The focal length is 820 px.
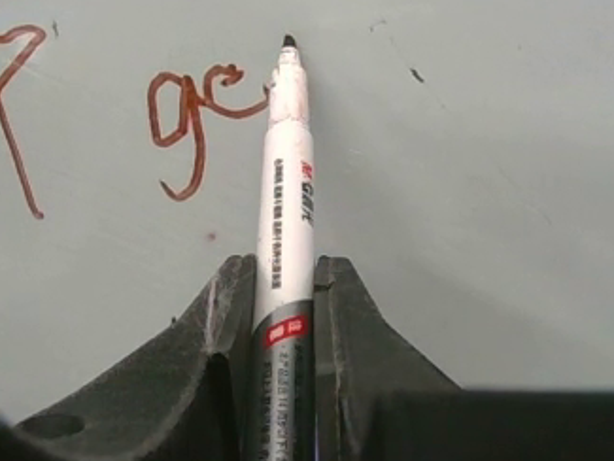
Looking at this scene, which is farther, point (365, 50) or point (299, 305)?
point (365, 50)

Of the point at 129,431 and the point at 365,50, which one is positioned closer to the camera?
the point at 129,431

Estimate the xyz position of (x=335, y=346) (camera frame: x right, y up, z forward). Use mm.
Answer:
(3, -14, 98)

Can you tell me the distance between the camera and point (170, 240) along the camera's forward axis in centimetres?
23.0

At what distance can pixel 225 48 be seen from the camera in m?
0.192

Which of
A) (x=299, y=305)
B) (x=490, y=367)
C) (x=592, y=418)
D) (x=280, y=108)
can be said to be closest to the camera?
(x=592, y=418)

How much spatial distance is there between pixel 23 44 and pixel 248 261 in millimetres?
106

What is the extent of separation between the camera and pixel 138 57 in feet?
0.657

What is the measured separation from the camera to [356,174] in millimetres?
201

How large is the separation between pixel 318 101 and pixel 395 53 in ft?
0.074

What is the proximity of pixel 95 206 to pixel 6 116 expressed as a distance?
34 mm

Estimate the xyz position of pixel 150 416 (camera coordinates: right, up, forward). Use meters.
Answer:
(-0.015, -0.017, 0.078)

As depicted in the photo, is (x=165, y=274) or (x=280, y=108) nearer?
(x=280, y=108)

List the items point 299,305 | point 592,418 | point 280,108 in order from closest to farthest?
point 592,418 < point 299,305 < point 280,108

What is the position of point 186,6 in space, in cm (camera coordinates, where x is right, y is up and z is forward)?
(-2.8, 5.2, 18.9)

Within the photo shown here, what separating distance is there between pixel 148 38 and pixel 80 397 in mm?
129

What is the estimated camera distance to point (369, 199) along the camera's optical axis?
203mm

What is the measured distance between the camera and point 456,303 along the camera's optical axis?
8.41 inches

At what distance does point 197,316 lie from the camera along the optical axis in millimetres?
113

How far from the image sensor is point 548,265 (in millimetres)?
199

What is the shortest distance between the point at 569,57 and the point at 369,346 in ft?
0.326

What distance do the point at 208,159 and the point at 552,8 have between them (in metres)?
0.093

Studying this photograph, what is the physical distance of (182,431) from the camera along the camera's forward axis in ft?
0.242
